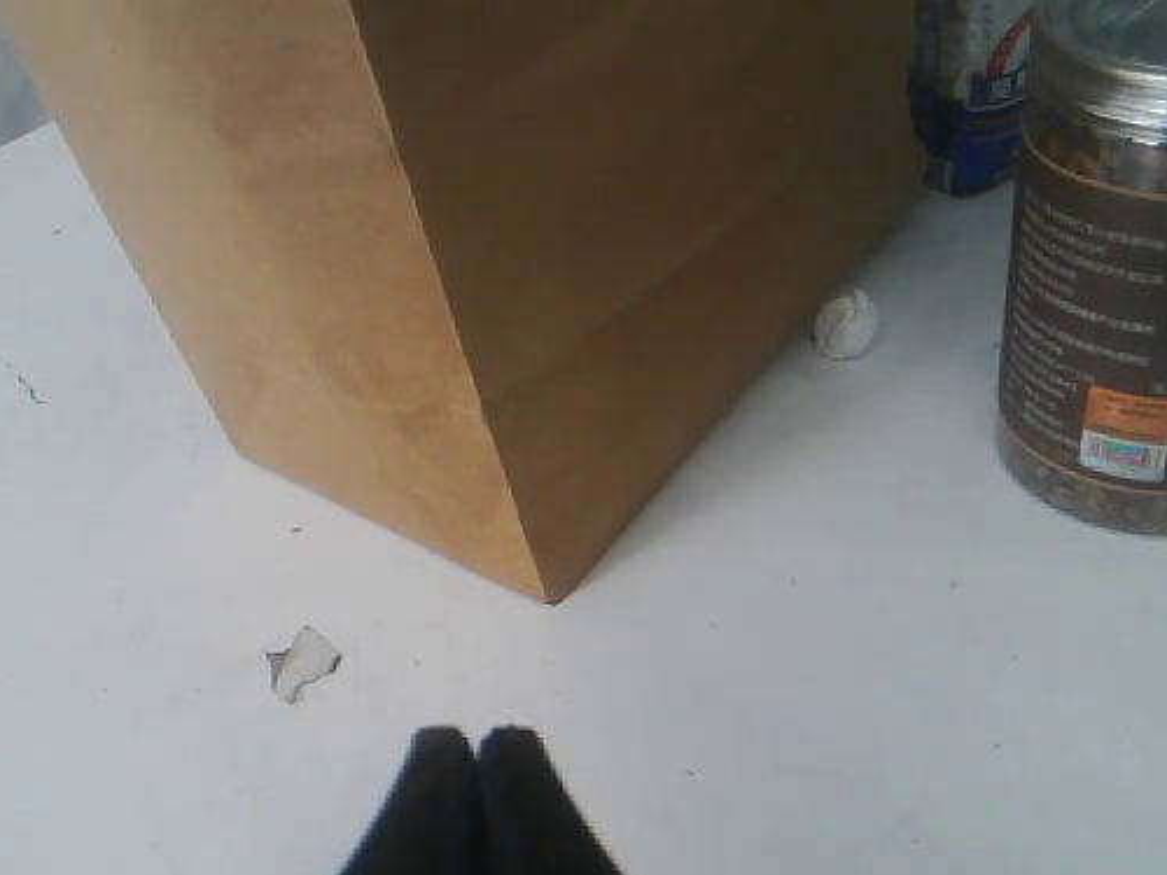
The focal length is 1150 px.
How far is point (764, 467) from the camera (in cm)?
33.7
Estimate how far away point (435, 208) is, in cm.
22.7
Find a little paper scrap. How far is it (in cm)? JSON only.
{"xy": [304, 661], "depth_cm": 32.5}
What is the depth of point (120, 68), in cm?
25.8
